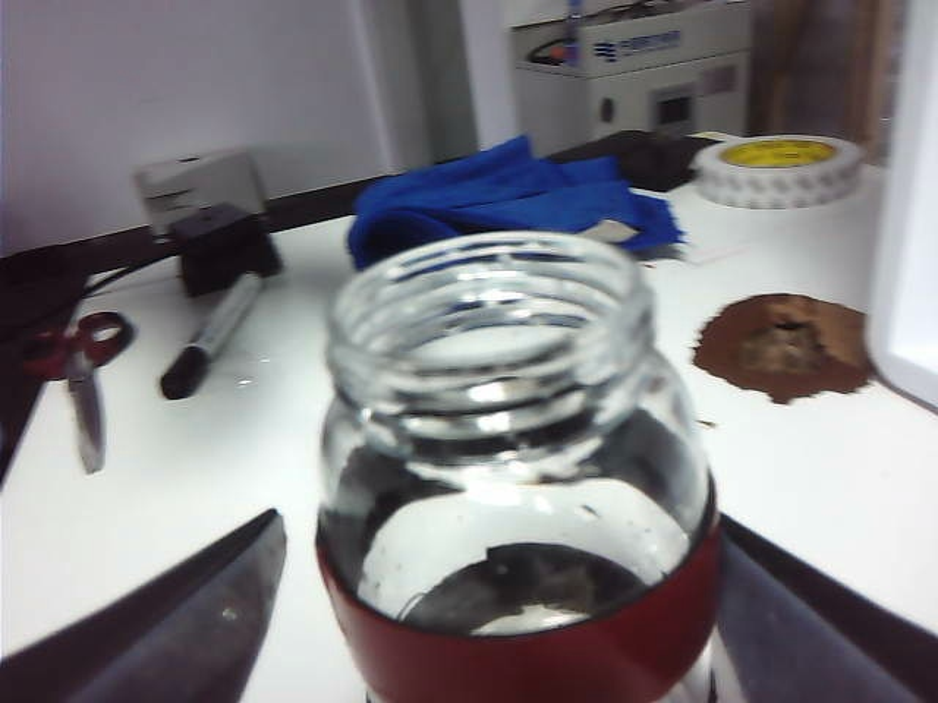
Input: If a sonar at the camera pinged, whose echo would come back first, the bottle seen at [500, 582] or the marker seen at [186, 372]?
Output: the bottle
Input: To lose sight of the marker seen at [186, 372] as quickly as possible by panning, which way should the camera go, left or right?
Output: right
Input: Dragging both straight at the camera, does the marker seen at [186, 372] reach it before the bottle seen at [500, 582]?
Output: no
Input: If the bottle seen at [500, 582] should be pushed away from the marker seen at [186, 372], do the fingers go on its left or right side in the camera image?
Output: left
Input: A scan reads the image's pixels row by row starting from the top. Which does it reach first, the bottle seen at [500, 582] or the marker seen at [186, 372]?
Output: the marker
